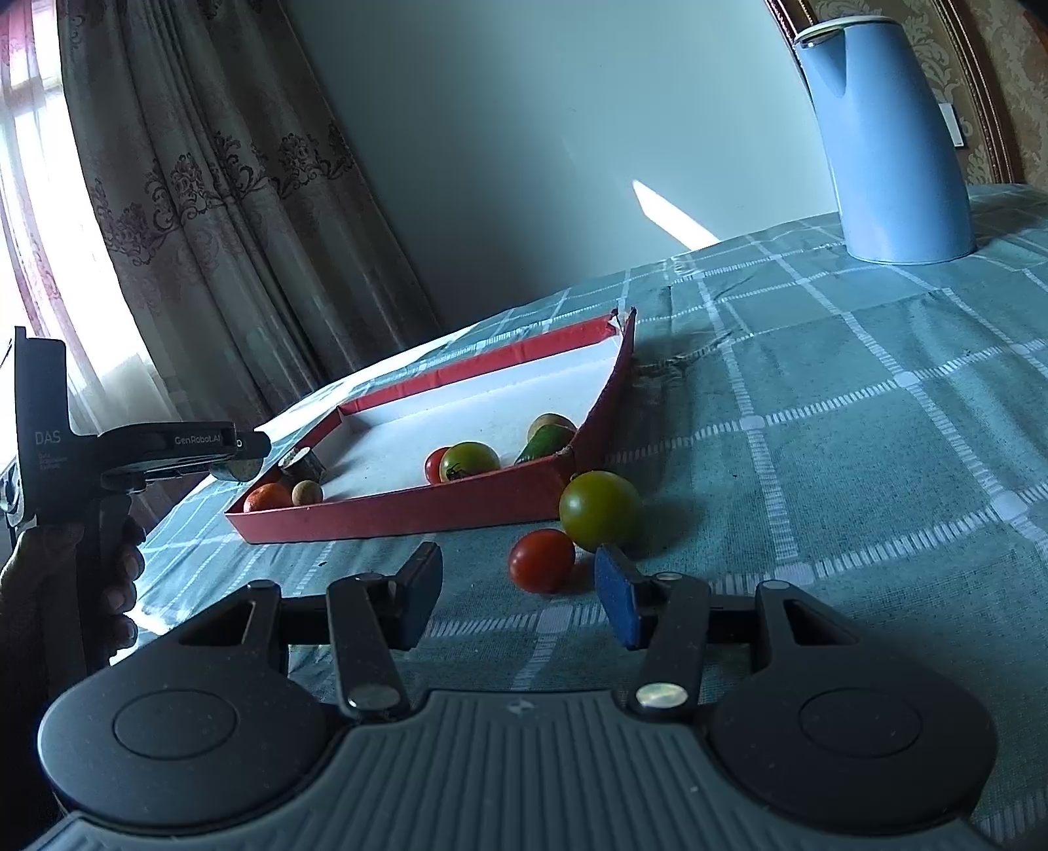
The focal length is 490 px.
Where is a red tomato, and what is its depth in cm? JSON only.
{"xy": [542, 560], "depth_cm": 18.6}
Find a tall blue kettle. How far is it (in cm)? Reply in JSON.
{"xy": [884, 138], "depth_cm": 26.5}
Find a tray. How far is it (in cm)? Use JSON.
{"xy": [419, 511], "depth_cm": 25.8}
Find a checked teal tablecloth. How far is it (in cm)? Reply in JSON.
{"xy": [851, 426], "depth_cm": 18.9}
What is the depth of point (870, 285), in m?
0.302
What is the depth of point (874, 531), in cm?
13.8
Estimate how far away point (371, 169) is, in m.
1.312
